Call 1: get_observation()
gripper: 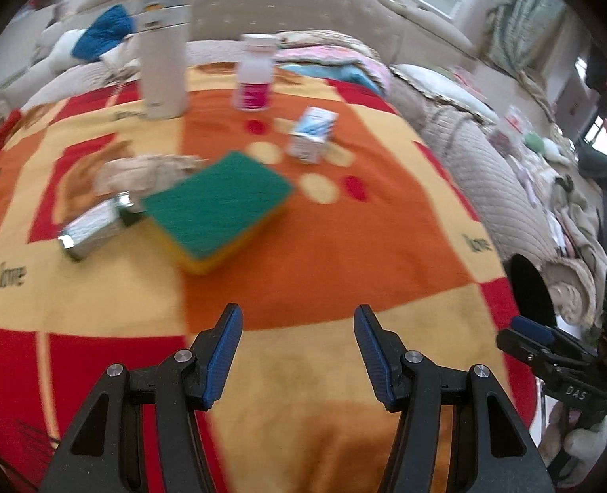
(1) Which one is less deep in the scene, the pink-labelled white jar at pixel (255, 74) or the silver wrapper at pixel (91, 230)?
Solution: The silver wrapper is closer to the camera.
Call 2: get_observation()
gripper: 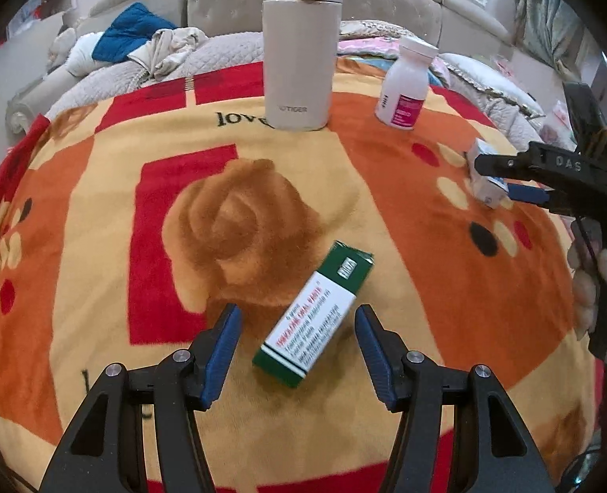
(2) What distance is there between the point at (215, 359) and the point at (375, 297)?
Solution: It comes to 9.5 cm.
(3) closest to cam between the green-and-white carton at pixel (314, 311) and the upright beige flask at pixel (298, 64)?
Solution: Looks like the green-and-white carton.
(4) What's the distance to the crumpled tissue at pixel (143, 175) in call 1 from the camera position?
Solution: 13.1 cm from the camera.
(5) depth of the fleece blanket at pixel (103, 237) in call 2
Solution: The camera is 13.7 cm from the fleece blanket at pixel (103, 237) in call 2.
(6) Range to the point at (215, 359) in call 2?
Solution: Looks like 7.8 cm.
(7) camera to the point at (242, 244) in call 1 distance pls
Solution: Roughly 17.2 cm.
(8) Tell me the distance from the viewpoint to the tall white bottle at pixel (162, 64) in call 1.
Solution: About 18.2 cm.
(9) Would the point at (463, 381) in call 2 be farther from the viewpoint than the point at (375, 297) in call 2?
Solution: No
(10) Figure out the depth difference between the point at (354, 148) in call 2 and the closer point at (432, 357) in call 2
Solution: The point at (354, 148) in call 2 is farther by 8.3 cm.
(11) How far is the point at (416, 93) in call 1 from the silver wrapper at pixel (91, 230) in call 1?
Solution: Just about 150.2 cm.
